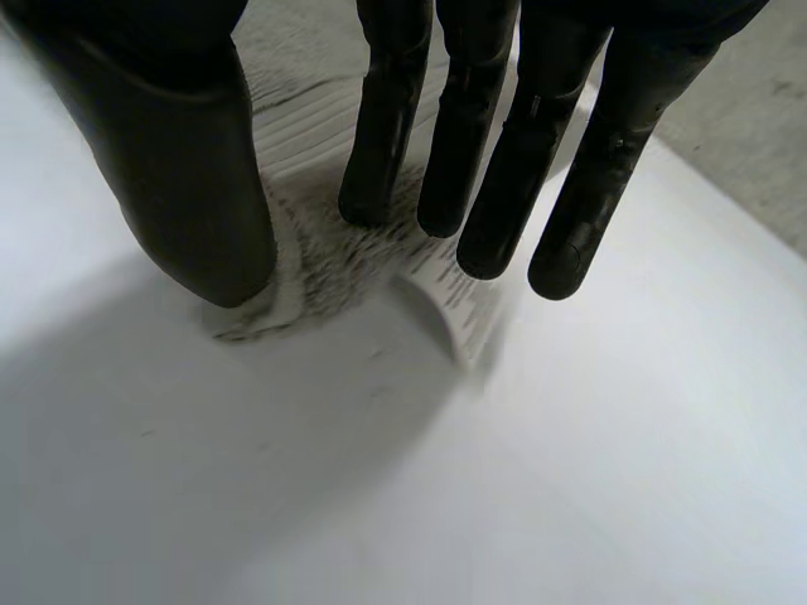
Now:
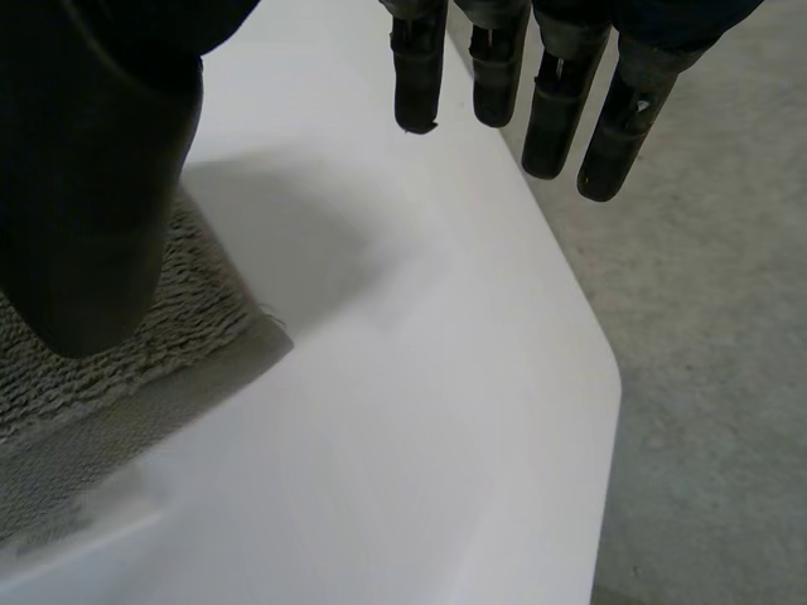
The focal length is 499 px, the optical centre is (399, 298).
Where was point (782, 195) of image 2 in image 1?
out of view
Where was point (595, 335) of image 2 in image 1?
out of view
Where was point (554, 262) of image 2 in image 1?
[745, 221]
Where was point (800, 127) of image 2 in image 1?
out of view
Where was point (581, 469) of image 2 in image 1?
out of view
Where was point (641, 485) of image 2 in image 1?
out of view
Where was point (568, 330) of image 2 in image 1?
[793, 277]
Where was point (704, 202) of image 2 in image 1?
out of view
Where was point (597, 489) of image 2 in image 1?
out of view
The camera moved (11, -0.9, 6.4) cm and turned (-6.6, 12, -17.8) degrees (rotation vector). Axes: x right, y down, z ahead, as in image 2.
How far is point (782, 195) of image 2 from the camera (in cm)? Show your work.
In image 1: out of view, so can't triangulate
Depth ≈ 45.3 cm
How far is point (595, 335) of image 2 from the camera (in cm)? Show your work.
In image 1: out of view, so can't triangulate
Depth ≈ 55.1 cm
